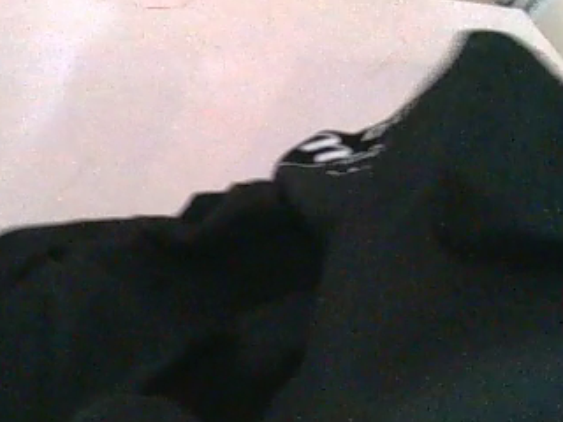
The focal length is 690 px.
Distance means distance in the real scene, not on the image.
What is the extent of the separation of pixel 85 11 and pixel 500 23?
0.499 metres

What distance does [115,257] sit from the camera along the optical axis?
0.349 m

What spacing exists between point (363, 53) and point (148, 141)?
0.868 ft

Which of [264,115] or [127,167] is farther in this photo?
[264,115]

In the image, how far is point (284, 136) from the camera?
1.694 feet

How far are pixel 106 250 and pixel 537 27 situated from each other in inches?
28.23

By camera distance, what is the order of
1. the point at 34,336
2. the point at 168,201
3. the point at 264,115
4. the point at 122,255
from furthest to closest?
the point at 264,115 → the point at 168,201 → the point at 122,255 → the point at 34,336

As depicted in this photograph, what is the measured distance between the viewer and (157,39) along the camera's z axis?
0.523 metres

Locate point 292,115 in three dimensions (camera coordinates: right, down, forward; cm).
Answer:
(0.8, -7.3, 53.6)

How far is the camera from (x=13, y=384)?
0.984 feet

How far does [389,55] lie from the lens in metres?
0.656

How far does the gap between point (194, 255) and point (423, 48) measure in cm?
42.6

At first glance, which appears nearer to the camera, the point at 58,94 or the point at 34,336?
the point at 34,336

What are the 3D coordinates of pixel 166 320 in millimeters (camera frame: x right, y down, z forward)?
(-56, 53, 331)

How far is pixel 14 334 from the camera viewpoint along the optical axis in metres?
0.314

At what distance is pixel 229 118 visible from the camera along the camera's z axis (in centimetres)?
50.1

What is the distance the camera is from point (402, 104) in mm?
613

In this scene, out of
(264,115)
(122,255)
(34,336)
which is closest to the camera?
(34,336)

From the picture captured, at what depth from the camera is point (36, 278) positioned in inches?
13.13

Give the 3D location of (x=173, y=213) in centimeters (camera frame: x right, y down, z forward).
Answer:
(-6.7, 0.2, 42.3)

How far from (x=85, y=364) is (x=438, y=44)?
529 millimetres

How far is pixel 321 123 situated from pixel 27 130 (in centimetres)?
22.8
